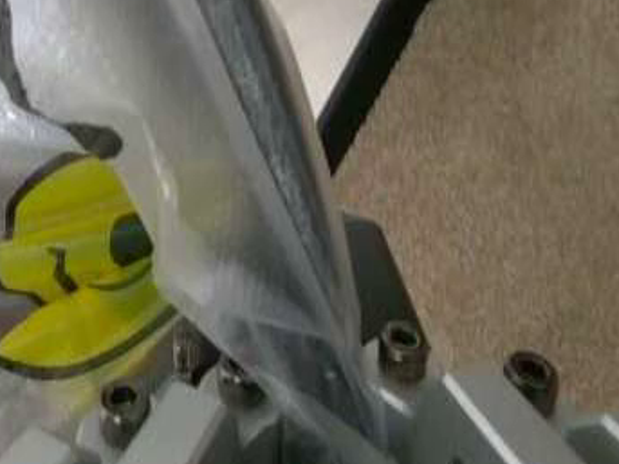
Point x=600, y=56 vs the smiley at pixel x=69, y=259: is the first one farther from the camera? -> yes
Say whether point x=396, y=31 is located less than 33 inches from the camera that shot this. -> yes
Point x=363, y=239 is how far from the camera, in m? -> about 0.124 meters
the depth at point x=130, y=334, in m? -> about 0.122 meters
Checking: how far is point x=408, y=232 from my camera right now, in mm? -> about 550 millimeters
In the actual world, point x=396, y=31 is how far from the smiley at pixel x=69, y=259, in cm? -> about 49.4 centimeters
